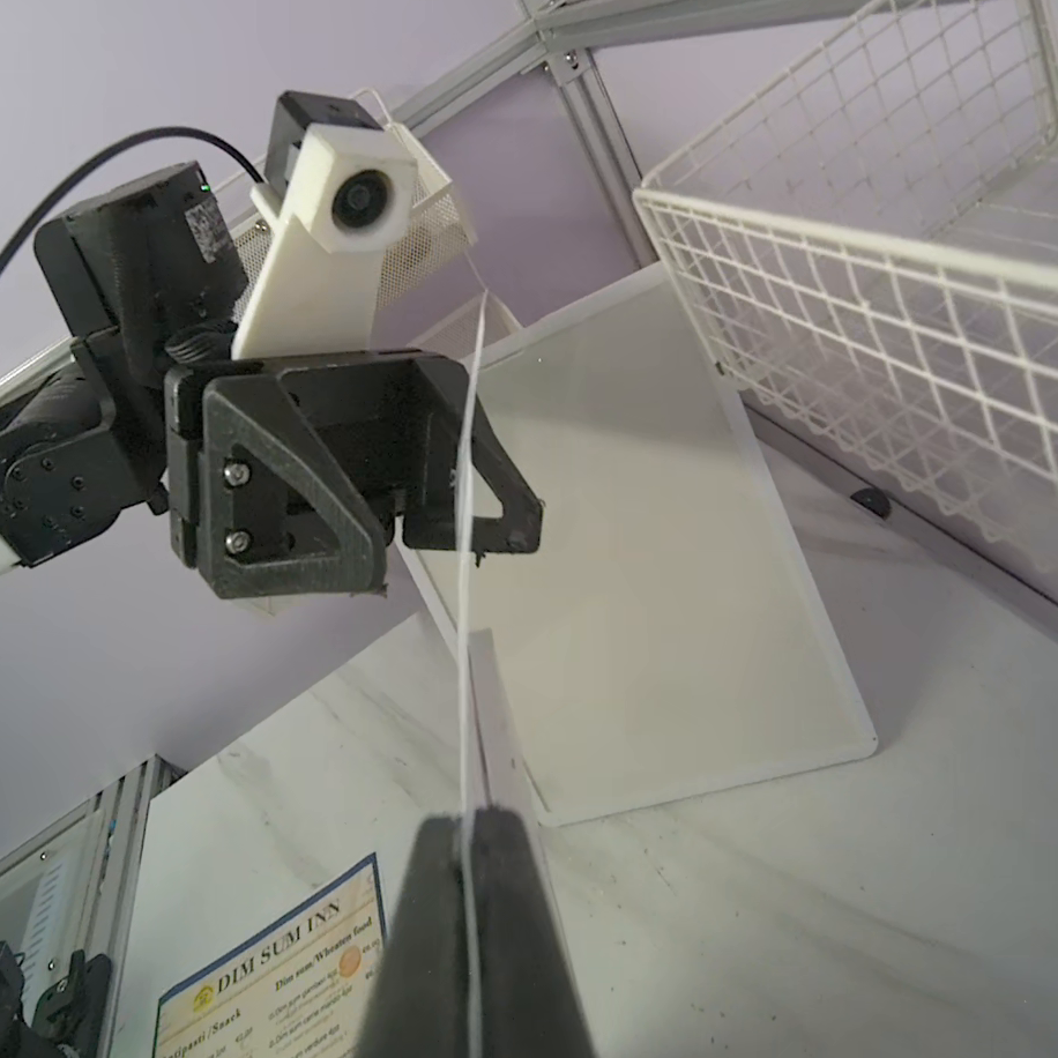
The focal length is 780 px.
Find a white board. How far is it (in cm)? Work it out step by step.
Location: (672, 664)
Endpoints: (527, 329), (713, 790)
Size in the image = √((713 - 527)² + (790 - 329)²) = 497 px
Physical size ≈ 30.5 cm
Depth = focal length × physical size / size in the image = 780 × 30.5 / 497 = 47.9 cm
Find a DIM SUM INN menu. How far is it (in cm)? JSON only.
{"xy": [256, 1029], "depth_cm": 54.6}
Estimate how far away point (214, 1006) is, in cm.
58.0
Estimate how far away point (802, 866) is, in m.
0.446
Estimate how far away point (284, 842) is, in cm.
66.9
